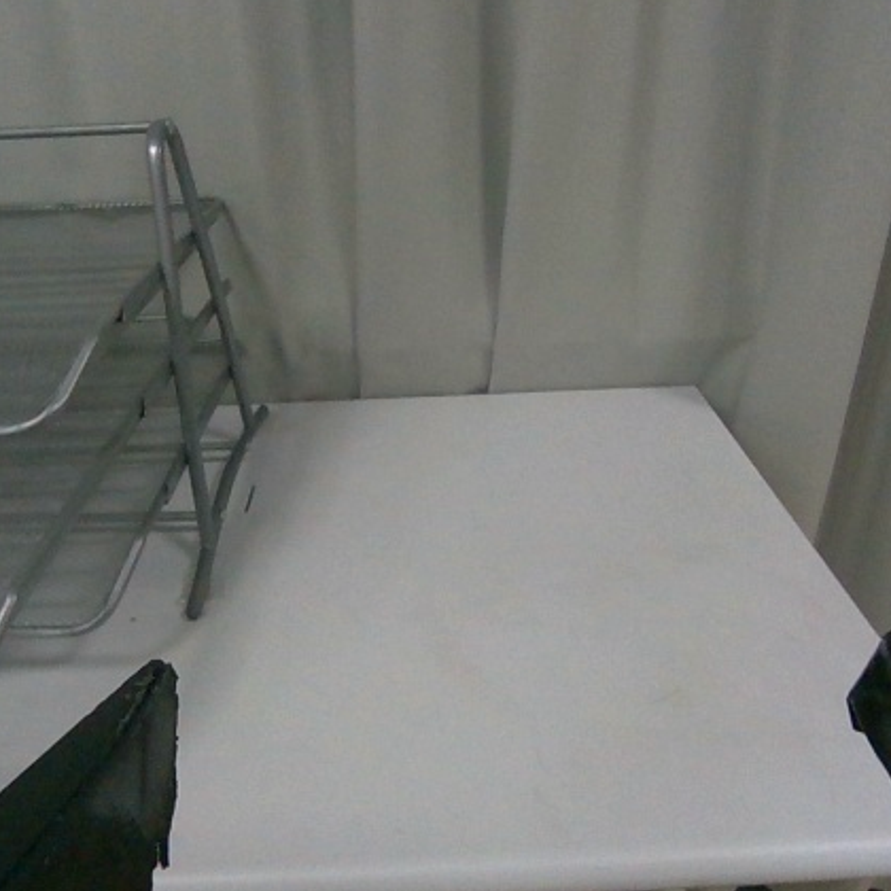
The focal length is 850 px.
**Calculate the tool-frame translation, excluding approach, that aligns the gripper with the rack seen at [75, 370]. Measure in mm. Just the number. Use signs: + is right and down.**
[-177, 93]

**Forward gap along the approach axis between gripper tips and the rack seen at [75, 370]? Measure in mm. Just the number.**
306

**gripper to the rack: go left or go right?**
left

